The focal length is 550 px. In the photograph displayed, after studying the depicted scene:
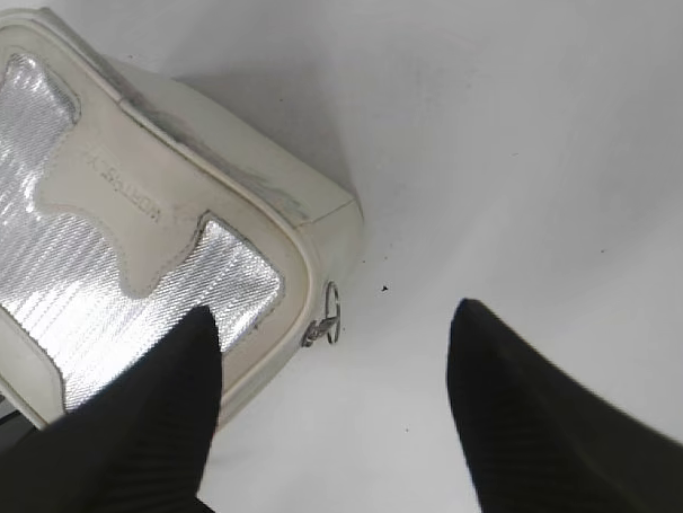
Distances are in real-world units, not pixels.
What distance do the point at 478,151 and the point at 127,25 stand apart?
234 millimetres

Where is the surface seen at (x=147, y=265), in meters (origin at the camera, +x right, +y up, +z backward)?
(-0.076, -0.003, -0.217)

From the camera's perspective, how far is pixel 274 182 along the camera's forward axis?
0.781ft

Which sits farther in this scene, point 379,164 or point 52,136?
point 379,164

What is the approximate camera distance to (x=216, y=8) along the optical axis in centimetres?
33.6

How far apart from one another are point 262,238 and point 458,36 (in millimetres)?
187

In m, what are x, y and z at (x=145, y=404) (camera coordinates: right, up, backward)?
(-0.028, -0.021, -0.082)

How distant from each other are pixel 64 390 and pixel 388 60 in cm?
23.8

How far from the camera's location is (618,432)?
7.4 centimetres

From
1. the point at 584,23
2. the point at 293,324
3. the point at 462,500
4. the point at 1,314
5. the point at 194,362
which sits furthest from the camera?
the point at 462,500

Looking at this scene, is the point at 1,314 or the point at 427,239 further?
the point at 427,239

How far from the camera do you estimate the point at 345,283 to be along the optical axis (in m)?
0.345

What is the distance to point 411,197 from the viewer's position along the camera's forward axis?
1.081 feet

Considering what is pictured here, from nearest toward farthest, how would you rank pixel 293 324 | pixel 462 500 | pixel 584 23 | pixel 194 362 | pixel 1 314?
pixel 194 362 → pixel 293 324 → pixel 1 314 → pixel 584 23 → pixel 462 500

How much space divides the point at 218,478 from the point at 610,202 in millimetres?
302

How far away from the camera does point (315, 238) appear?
0.692 feet

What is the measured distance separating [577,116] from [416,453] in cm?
22.2

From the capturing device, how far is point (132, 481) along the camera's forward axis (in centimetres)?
7.5

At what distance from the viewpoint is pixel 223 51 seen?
1.113 feet

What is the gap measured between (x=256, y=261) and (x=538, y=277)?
0.187 metres

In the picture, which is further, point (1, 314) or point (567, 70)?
point (567, 70)

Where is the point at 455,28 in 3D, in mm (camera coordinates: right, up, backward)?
(65, 130, -311)

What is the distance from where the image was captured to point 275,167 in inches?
10.52
